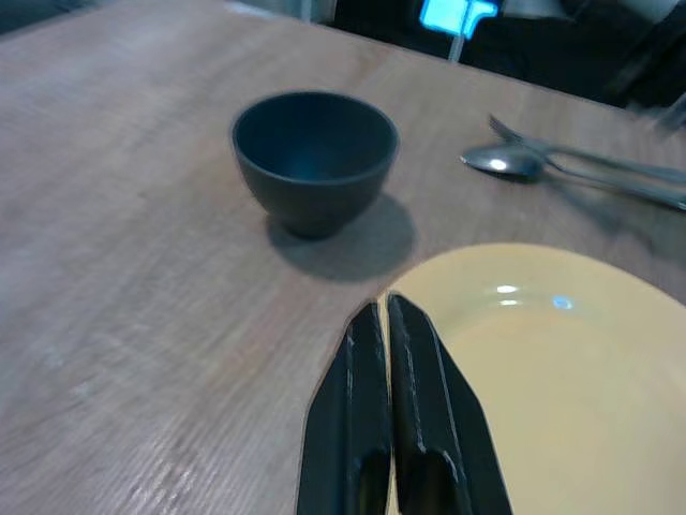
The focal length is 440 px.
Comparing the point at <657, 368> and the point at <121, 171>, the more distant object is the point at <121, 171>.
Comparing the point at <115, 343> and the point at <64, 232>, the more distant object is the point at <64, 232>.
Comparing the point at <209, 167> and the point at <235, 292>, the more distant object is the point at <209, 167>.
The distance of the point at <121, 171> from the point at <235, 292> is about 148 millimetres.
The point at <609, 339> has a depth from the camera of 243 millimetres.
